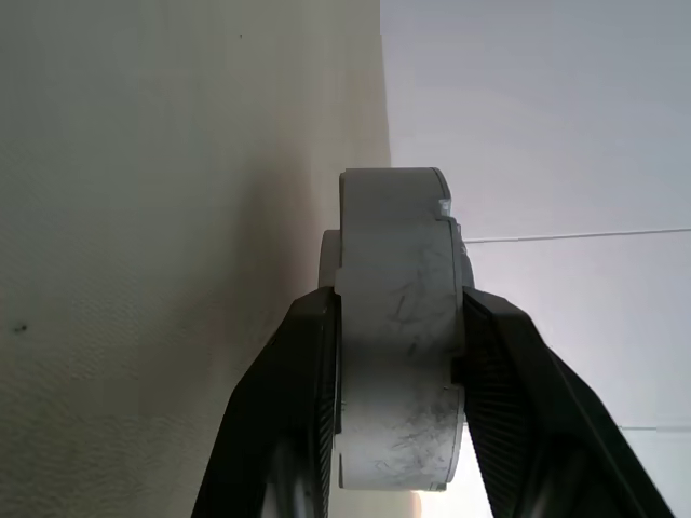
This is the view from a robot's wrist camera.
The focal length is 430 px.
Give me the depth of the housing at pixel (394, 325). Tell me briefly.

8.2 cm.

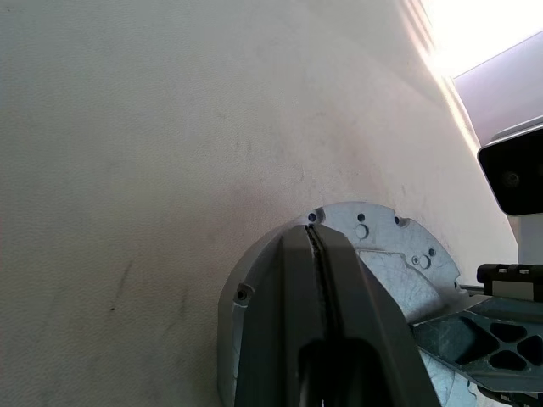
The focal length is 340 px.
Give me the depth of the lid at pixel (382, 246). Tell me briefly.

12.3 cm.

